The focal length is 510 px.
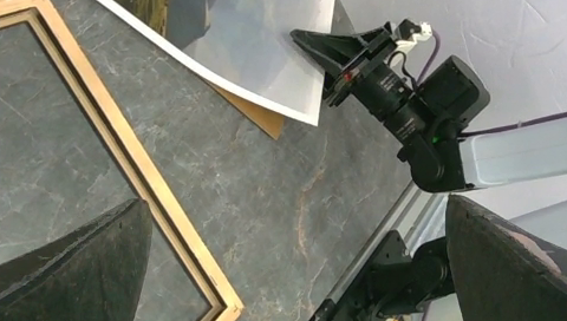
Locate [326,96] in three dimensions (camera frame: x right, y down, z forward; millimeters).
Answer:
(55, -81, 638)

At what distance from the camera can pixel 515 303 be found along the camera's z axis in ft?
0.321

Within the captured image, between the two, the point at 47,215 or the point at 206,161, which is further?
the point at 206,161

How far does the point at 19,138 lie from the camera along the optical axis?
1.302ft

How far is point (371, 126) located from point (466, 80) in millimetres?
215

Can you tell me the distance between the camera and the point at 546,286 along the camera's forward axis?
86 millimetres

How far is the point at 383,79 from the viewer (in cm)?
60.7

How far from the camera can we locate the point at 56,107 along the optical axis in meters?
0.423

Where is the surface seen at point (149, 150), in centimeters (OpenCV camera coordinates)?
(-12.4, -1.0, 47.8)

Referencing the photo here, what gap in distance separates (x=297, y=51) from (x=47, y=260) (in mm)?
576

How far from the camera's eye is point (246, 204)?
1.796 feet

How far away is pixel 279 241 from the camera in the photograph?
1.868 feet

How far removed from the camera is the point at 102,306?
114 mm

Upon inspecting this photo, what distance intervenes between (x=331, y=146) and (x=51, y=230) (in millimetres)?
378

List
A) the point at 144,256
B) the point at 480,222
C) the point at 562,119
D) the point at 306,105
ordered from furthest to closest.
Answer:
1. the point at 306,105
2. the point at 562,119
3. the point at 144,256
4. the point at 480,222

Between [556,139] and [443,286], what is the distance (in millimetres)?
197

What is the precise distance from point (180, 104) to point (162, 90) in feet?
0.075

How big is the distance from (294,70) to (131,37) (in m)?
0.220

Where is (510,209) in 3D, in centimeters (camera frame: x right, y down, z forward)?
(38.2, 8.2, 84.5)

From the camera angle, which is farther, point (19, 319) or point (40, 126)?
point (40, 126)

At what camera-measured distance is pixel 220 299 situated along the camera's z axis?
1.556 feet

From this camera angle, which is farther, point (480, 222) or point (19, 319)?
point (480, 222)

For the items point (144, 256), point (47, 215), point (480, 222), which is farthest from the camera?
point (47, 215)
